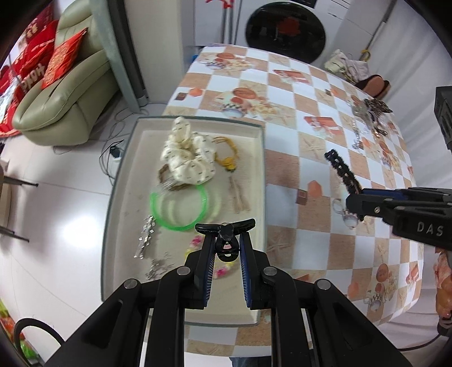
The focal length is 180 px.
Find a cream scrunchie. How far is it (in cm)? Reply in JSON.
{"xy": [188, 157], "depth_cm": 22.1}
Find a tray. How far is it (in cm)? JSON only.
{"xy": [261, 181], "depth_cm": 23.9}
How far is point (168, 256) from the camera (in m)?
0.213
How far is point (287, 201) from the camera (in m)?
0.260
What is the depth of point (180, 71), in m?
0.765
